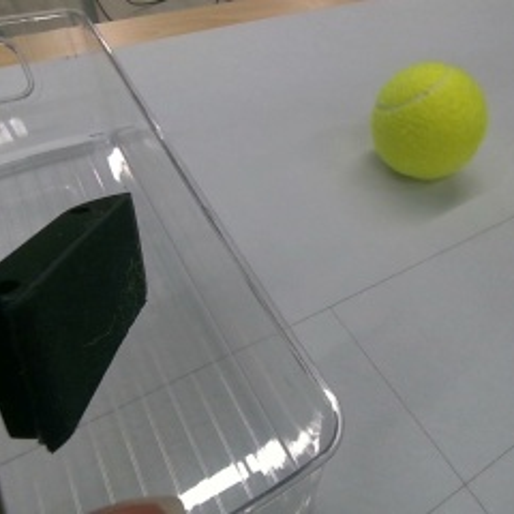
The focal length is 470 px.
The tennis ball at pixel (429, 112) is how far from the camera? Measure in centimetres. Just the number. 24.3
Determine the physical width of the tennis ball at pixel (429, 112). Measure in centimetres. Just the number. 6.2
